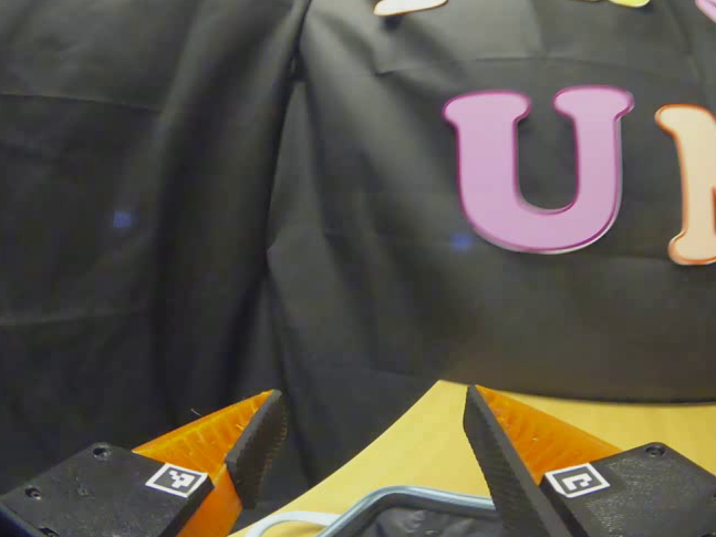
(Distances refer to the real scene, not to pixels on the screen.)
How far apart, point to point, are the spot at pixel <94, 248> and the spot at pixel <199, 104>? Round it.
14 inches
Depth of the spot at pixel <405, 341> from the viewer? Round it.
29 inches
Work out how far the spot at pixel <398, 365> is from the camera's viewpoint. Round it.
30 inches
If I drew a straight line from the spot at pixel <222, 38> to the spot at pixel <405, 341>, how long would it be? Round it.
33 inches
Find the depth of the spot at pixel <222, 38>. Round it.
22 inches
